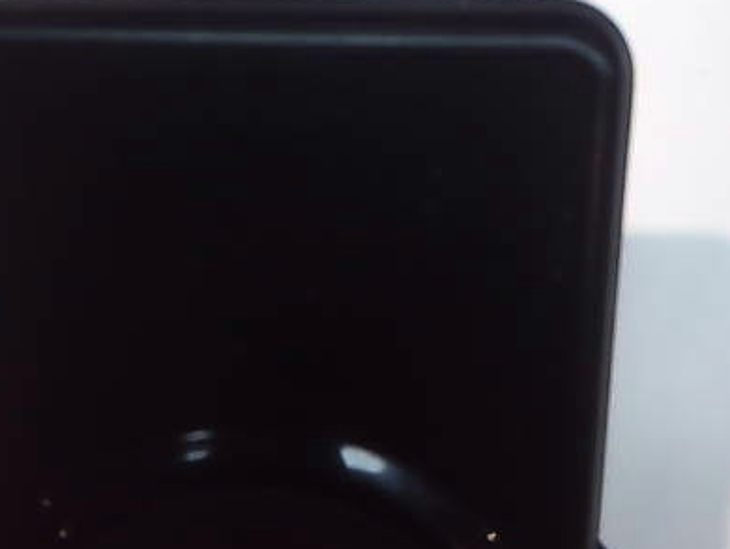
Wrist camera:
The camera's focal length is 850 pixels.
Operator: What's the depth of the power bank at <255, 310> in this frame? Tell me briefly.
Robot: The distance from the camera to the power bank at <255, 310> is 0.081m.
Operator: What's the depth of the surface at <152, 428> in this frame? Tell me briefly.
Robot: The distance from the camera to the surface at <152, 428> is 0.083m.
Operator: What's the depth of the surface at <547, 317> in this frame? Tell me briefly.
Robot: The distance from the camera to the surface at <547, 317> is 0.081m.
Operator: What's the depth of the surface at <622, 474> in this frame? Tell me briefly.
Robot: The distance from the camera to the surface at <622, 474> is 0.162m.
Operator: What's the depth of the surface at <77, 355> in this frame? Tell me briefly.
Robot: The distance from the camera to the surface at <77, 355> is 0.082m.
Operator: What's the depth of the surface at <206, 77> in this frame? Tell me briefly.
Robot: The distance from the camera to the surface at <206, 77> is 0.076m.
